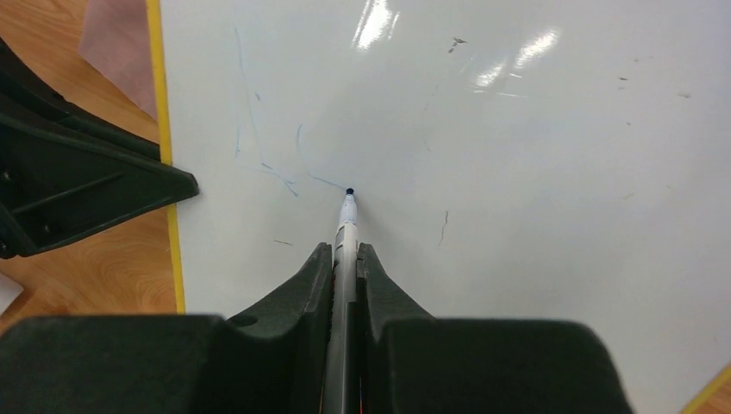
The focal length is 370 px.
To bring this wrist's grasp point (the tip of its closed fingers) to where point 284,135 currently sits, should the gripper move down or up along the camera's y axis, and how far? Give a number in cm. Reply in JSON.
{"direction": "up", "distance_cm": 5.4}

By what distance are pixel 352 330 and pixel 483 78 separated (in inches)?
5.18

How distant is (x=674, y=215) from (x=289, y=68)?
0.221 metres

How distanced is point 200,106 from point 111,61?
0.316 meters

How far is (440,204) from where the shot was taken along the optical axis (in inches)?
8.05

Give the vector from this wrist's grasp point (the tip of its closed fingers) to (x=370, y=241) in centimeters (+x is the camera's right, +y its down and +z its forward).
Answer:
(1.1, 0.2, 6.5)

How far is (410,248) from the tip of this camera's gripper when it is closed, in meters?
0.078

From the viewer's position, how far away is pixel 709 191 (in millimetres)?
197

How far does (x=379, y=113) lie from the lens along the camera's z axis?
18.1cm

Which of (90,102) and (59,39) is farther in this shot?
(59,39)

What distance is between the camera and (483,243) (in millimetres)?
218

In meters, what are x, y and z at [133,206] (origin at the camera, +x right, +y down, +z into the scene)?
(-0.122, 0.001, 0.195)

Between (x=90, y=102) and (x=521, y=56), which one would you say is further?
(x=90, y=102)

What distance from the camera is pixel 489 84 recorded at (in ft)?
0.571

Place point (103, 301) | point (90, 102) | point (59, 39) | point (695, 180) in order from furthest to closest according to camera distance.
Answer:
point (59, 39) → point (90, 102) → point (103, 301) → point (695, 180)

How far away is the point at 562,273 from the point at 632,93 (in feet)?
0.357

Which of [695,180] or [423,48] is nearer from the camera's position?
[423,48]

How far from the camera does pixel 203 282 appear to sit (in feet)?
0.761

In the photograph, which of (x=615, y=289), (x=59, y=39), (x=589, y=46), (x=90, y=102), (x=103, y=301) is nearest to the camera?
(x=589, y=46)

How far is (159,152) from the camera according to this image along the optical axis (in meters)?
0.202

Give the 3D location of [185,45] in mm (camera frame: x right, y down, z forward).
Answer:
(-78, -70, 162)

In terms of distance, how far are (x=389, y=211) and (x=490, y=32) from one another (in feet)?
0.328

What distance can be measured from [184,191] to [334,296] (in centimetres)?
12.5

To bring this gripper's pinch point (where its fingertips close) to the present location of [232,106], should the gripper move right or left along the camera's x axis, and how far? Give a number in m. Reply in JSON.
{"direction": "left", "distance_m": 0.056}

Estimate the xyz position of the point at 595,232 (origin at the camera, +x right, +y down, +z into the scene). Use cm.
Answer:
(13.4, 1.6, 21.1)

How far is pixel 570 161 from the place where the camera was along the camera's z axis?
193 mm

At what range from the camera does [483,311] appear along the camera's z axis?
244 millimetres
